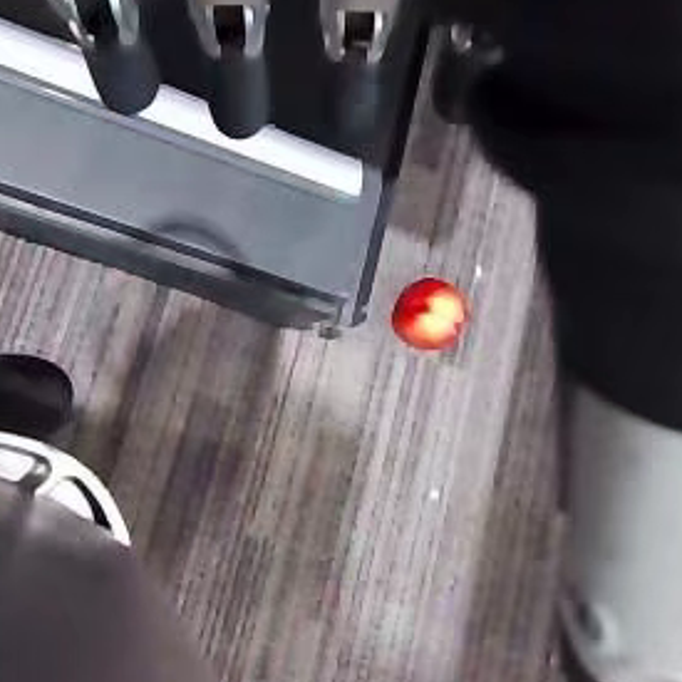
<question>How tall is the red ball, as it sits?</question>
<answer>4.9 cm</answer>
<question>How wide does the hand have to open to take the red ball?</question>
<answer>6.0 cm</answer>
